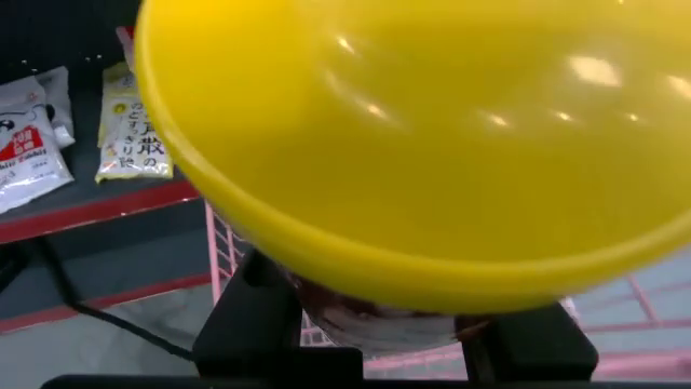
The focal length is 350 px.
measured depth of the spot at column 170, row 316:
97.8 cm.
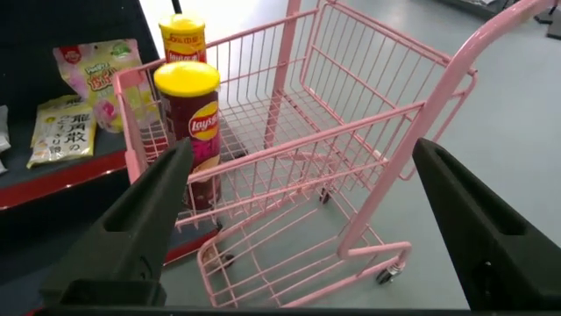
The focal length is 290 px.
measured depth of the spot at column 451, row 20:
255.7 cm.
